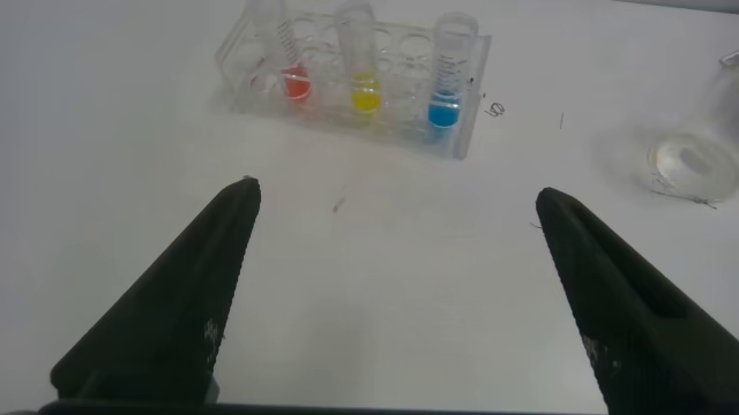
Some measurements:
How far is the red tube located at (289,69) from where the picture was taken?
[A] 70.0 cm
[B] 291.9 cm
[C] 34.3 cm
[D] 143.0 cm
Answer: [C]
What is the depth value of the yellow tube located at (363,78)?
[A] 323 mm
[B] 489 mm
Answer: [A]
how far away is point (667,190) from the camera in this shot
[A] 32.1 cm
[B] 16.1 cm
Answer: [A]
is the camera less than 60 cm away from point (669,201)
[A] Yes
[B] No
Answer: [A]
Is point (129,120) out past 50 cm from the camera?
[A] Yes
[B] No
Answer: [B]
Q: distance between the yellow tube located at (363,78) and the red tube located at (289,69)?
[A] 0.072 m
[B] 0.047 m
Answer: [A]
